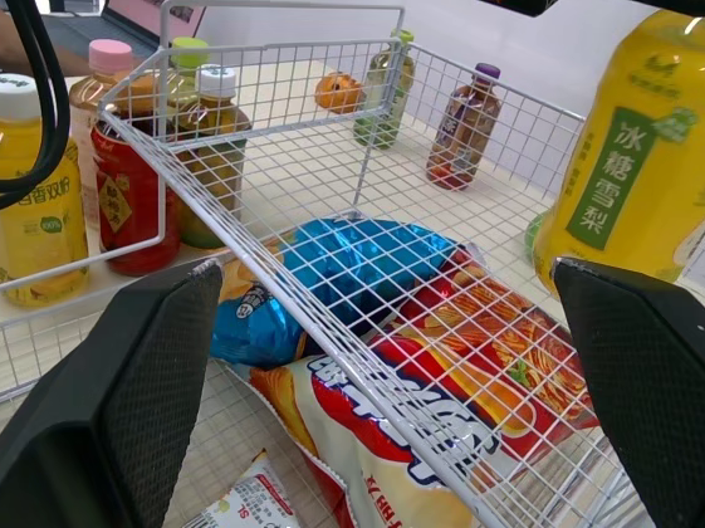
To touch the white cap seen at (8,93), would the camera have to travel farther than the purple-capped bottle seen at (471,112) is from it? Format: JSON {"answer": "no"}
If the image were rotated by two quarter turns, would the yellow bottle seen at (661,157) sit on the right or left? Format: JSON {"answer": "left"}
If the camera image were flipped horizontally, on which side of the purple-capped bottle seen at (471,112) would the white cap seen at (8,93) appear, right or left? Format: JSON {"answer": "right"}
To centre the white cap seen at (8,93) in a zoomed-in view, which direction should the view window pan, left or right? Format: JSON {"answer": "left"}
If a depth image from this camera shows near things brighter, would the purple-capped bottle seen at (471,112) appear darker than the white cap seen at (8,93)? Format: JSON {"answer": "yes"}
